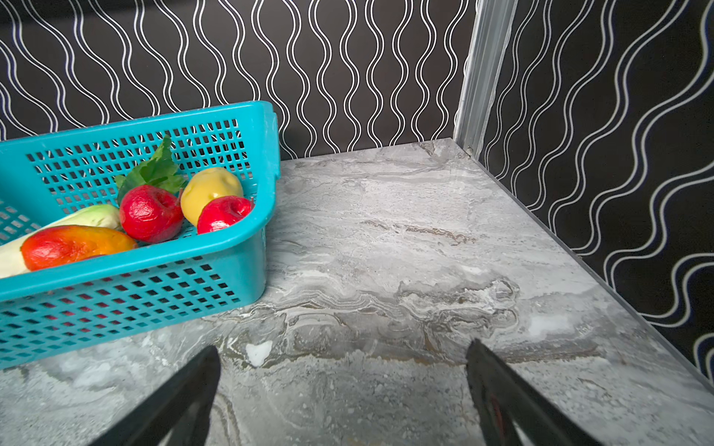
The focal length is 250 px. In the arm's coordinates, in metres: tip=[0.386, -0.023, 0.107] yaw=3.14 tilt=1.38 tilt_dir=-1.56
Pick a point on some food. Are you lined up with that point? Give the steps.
Food: pixel (150, 209)
Where the gripper would land, going straight down: (354, 437)
Gap right in the picture ≈ -0.204 m
Gap up in the picture ≈ 0.172 m
Picture right, in the arm's axes = (cos(yaw), sin(yaw)) = (cos(3.14), sin(3.14)) = (-1.000, 0.002)
Picture up, in the arm's axes = (-sin(yaw), cos(yaw)) = (-0.002, -1.000)
Move = gap right · picture right + gap up · picture up = -0.204 · (-1.000, 0.002) + 0.172 · (-0.002, -1.000) = (0.204, -0.172) m
Goal = tip + move = (0.386, -0.023) + (0.204, -0.172) = (0.590, -0.195) m
Length of the move = √(0.204² + (-0.172)²) = 0.267 m
Lined up (within 0.02 m)? 0.267 ≥ 0.02, so no
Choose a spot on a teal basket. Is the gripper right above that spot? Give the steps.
Teal basket: pixel (83, 304)
Where the gripper would land, going straight down: (354, 437)
Gap right in the picture ≈ -0.170 m
Gap up in the picture ≈ 0.054 m
Picture right, in the arm's axes = (cos(yaw), sin(yaw)) = (cos(3.14), sin(3.14)) = (-1.000, 0.002)
Picture up, in the arm's axes = (-sin(yaw), cos(yaw)) = (-0.002, -1.000)
Move = gap right · picture right + gap up · picture up = -0.170 · (-1.000, 0.002) + 0.054 · (-0.002, -1.000) = (0.170, -0.054) m
Goal = tip + move = (0.386, -0.023) + (0.170, -0.054) = (0.556, -0.077) m
Length of the move = √(0.170² + (-0.054)²) = 0.178 m
Lined up (within 0.02 m)? 0.178 ≥ 0.02, so no
